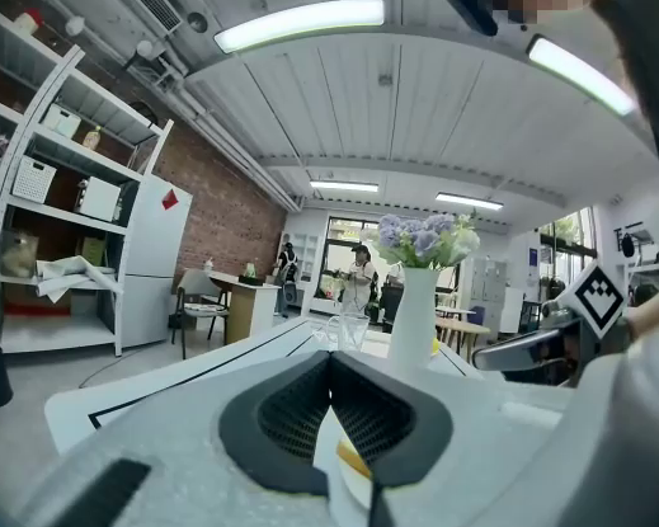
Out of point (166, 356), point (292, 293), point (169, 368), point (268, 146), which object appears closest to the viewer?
point (169, 368)

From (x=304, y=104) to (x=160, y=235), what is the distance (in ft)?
6.942

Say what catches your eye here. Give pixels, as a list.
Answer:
- bread [354, 456]

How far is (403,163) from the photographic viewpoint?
2.639 m

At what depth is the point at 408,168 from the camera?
2.620m

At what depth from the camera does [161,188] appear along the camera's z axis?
128.9 centimetres

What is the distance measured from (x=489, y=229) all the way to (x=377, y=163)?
130.78 inches

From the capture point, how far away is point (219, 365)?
0.296m

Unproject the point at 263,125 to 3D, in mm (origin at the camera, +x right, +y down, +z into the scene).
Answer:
(-942, -1973, 2291)

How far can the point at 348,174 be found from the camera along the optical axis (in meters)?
3.365

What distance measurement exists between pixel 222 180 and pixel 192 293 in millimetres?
1899

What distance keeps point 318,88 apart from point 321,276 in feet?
12.422

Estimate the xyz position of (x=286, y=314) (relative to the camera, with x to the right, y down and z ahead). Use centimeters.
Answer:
(-91.1, 107.9, 394.1)

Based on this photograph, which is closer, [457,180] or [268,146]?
[457,180]

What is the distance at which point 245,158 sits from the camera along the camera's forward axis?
8.231ft

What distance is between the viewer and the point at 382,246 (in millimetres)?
363

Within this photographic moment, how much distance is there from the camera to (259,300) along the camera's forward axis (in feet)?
6.573

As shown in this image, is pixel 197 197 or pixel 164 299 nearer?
pixel 164 299
